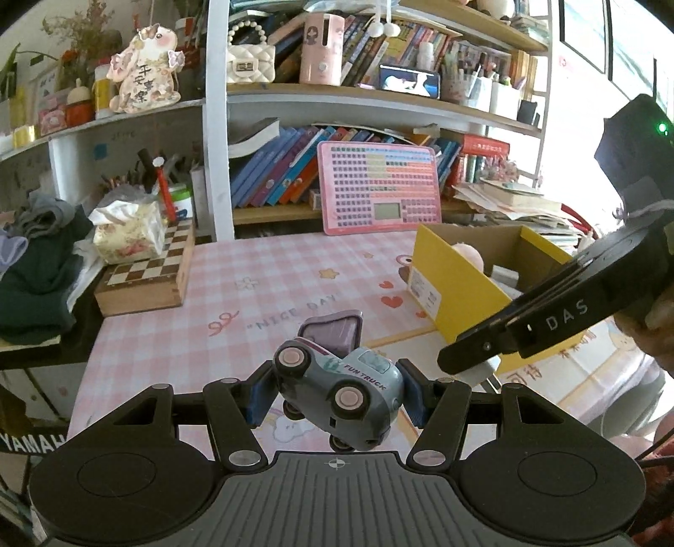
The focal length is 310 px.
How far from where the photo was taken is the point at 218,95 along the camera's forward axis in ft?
1.606

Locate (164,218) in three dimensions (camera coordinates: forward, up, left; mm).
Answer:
(587, 154, 372)

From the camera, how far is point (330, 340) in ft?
0.455

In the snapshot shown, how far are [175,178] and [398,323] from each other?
2.099 feet

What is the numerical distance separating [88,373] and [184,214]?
447 mm

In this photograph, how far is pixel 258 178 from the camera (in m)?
0.694

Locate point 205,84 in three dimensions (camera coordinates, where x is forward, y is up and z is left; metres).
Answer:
(0.470, 0.395, 0.255)

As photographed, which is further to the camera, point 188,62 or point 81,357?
point 188,62

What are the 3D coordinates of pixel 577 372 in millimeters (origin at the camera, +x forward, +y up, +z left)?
(356, -123, -356)

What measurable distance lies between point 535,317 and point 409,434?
217 millimetres

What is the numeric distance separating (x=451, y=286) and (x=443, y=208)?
0.506 meters

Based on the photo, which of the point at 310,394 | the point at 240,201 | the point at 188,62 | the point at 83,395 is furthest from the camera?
the point at 240,201

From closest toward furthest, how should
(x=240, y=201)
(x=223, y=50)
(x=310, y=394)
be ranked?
(x=310, y=394) < (x=223, y=50) < (x=240, y=201)

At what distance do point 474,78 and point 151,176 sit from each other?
0.849 m

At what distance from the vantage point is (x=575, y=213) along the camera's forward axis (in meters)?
1.038

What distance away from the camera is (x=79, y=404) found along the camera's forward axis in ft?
0.866

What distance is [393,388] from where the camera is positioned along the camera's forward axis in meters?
0.111

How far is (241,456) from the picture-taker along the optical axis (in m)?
0.060

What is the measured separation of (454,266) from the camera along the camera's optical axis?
383 millimetres

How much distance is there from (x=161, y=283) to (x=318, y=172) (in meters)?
0.467

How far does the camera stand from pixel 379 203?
72.5 centimetres

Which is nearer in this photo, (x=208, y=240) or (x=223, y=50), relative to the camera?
(x=223, y=50)

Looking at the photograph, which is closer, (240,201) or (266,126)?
(266,126)
